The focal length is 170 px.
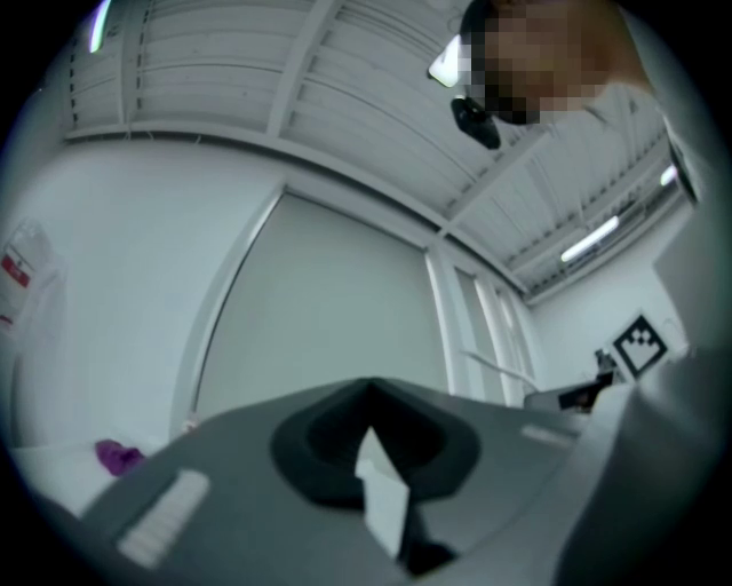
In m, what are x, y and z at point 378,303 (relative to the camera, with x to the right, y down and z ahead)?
(0.075, 0.073, 1.171)

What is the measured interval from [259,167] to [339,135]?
0.719 m

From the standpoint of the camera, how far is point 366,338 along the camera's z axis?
39.33 inches

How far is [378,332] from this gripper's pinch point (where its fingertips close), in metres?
0.970

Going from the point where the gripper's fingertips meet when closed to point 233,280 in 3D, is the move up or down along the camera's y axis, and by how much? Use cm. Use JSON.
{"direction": "up", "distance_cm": 11.7}

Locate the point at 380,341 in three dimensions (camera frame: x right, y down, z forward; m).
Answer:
(0.081, 0.298, 1.033)

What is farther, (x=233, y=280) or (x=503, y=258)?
(x=503, y=258)

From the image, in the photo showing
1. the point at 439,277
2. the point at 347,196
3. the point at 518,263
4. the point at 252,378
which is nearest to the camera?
the point at 252,378

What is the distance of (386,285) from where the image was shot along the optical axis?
1.298 metres

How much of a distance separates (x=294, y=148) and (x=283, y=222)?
2.188 ft

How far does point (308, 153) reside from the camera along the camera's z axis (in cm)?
114.0

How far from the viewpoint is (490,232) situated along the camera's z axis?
2016 millimetres

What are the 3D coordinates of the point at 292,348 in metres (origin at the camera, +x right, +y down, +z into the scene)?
(-0.359, 0.265, 0.768)

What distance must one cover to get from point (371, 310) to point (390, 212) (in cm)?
101.8

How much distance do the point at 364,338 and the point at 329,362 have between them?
0.253 meters

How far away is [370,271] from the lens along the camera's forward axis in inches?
50.74

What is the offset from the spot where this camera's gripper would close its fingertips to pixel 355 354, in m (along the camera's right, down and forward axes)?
(-0.073, 0.282, 0.803)

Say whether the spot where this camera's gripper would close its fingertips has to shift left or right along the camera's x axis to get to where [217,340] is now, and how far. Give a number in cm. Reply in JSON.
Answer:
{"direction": "left", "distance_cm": 67.1}

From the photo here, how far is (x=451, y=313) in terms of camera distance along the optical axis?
4.545 ft

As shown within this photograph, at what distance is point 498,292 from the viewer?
8.668ft

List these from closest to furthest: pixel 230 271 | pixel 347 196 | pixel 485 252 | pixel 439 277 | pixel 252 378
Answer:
pixel 252 378 → pixel 230 271 → pixel 347 196 → pixel 439 277 → pixel 485 252

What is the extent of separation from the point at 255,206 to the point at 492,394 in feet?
8.101

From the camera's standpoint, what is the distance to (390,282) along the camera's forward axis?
1347mm

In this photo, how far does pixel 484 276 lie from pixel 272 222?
261.2 centimetres

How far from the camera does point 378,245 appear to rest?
150.3 cm

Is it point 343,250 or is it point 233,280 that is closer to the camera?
point 233,280

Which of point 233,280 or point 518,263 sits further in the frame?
point 518,263
